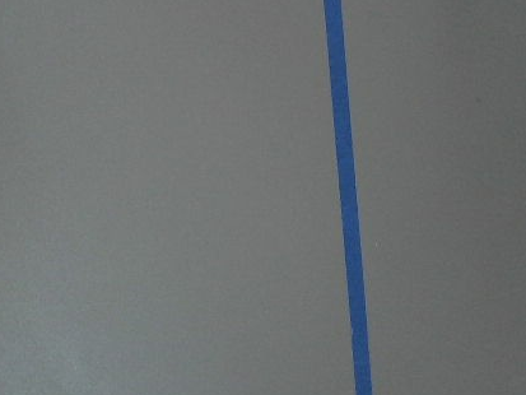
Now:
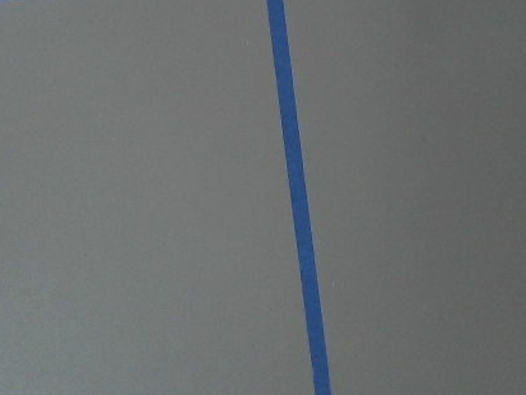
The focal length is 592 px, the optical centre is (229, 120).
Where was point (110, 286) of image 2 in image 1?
[150, 235]
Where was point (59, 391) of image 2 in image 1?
[96, 338]
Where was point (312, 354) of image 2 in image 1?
[351, 313]
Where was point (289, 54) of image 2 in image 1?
[340, 7]
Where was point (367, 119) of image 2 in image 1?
[418, 76]
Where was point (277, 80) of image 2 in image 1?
[326, 34]
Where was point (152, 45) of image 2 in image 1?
out of view
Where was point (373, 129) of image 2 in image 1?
[424, 87]
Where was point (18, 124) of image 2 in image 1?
[63, 70]
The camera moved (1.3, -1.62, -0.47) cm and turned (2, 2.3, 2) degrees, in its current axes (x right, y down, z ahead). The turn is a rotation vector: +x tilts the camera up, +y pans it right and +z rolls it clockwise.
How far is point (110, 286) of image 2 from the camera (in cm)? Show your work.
In image 1: (150, 235)
Lens distortion: small
Without the rotation = (150, 235) rotated by (-2, -2.3, -2) degrees = (129, 261)
Parallax in y = 261 - 286 = -25 px
Pixels from centre = 261 - 120 = 141 px
Depth = (focal length * move down - pixels from centre * move ahead) / parallax = (592 * (-1.62) - 141 * (-0.47)) / (-25) = (-959.04 - (-66.27)) / (-25) = -892.77 / (-25) = 35.7 cm
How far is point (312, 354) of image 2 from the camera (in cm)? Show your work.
In image 1: (351, 313)
Lens distortion: small
Without the rotation = (351, 313) rotated by (-2, -2.3, -2) degrees = (335, 331)
Parallax in x = 335 - 312 = 23 px
Pixels from centre = 335 - 229 = 106 px
Depth = (focal length * move right - pixels from centre * move ahead) / parallax = (592 * 1.3 - 106 * (-0.47)) / 23 = (769.6 - (-49.82)) / 23 = 819.42 / 23 = 35.6 cm
